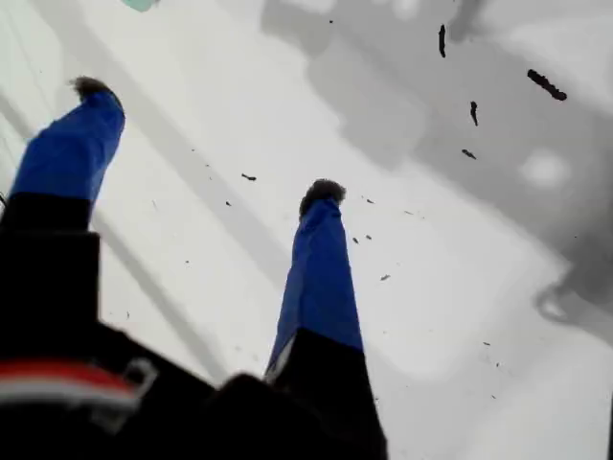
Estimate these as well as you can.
measured distance the white table at (460, 317) to the spot at pixel (424, 35) (millimetres) ... 130
viewer distance to the spot at pixel (424, 35) (millimetres) ... 176
lens-to-spot at pixel (369, 130) distance (millimetres) ... 207
